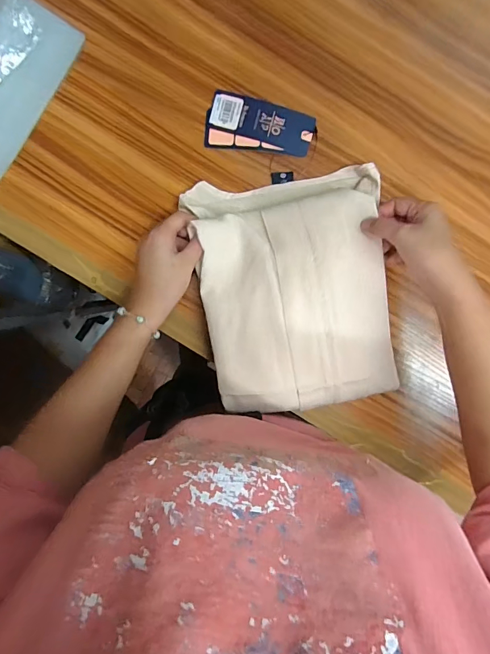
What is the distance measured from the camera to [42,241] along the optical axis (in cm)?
46.5

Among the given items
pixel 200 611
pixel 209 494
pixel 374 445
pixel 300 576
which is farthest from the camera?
pixel 374 445

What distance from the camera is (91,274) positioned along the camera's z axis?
46.8cm

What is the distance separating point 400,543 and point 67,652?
0.532 ft

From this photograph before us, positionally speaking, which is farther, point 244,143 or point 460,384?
point 244,143

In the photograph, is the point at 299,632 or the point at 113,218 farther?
the point at 113,218

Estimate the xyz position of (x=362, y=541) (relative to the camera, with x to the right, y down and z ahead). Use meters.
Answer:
(0.063, 0.115, 0.213)

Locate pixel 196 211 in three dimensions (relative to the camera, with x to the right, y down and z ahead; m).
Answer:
(-0.055, -0.131, 0.449)

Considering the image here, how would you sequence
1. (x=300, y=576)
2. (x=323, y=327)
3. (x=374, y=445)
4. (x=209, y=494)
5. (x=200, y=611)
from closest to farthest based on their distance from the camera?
1. (x=200, y=611)
2. (x=300, y=576)
3. (x=209, y=494)
4. (x=323, y=327)
5. (x=374, y=445)

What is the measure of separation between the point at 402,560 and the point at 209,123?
45.2cm

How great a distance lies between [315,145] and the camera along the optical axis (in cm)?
45.7

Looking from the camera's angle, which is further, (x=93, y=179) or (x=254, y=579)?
(x=93, y=179)

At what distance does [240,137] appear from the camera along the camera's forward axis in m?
0.457

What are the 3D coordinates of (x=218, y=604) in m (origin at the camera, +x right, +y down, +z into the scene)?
(-0.012, 0.127, 0.182)

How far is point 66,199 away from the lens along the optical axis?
1.530ft

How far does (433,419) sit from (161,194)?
0.430 meters

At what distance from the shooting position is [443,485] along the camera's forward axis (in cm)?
49.7

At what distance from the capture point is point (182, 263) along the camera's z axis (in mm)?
413

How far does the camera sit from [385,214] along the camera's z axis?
42.6cm

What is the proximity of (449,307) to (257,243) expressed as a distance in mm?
200

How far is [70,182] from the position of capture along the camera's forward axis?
0.464m

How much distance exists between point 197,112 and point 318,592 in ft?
1.540

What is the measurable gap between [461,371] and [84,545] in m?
0.321
